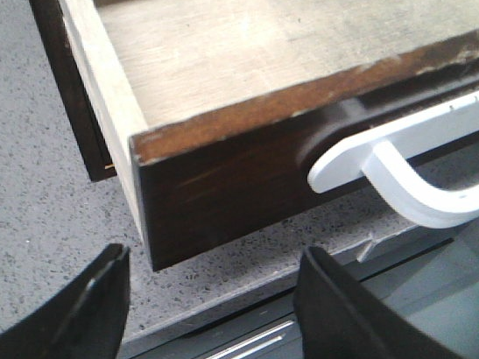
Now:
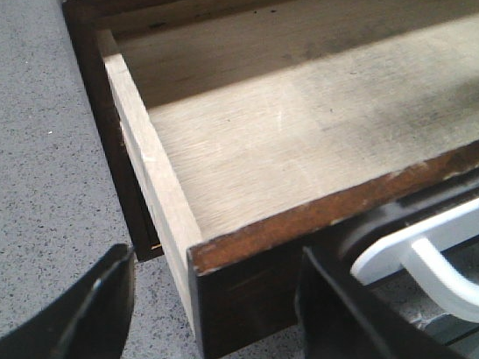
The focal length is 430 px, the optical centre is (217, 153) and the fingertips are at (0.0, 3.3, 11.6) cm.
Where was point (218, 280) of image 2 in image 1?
[164, 175]
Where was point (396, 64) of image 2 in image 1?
out of view
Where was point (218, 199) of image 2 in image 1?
[173, 108]
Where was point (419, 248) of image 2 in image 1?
[383, 154]
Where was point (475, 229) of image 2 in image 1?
[442, 137]
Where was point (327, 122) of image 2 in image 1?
[294, 32]
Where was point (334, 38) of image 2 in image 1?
out of view
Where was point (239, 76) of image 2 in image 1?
out of view
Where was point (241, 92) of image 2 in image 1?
out of view
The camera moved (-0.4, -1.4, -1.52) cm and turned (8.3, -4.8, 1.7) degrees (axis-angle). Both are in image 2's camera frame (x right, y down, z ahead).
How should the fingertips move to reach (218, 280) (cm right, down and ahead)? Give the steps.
In image 1: (164, 175)
Lens distortion: small
Without the rotation = (164, 175) rotated by (-8.3, 4.8, -1.7) degrees = (201, 239)
Shift in y = 239 - 280 = -41 px
Pixels from centre = 239 - 153 = 86 px
Depth = (focal length · move down - pixels from centre · move ahead) / shift = (430 · (-1.4) - 86 · (-1.52)) / (-41) = (-602 - (-130.72)) / (-41) = -471.28 / (-41) = 11.5 cm
Right of the camera = (x - centre x) · depth / focal length = (218 - 217) · 11.5 / 430 = 0.0 cm
Down from the camera = (y - centre y) · depth / focal length = (280 - 153) · 11.5 / 430 = 3.4 cm
Offset = (right, down, depth) - fingertips = (0.0, 3.4, 11.5) - (0.0, 3.3, 11.6) = (0.0, 0.1, -0.1) cm
Between the fingers? yes
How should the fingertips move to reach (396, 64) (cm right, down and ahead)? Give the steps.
In image 1: out of view, so can't triangulate
Estimated depth ≈ 29.7 cm
Right of the camera ≈ 12.2 cm
Down from the camera ≈ -6.1 cm
Offset = (right, down, depth) - fingertips = (12.2, -6.1, 29.7) - (0.0, 3.3, 11.6) = (12.2, -9.4, 18.1) cm
Between the fingers? no
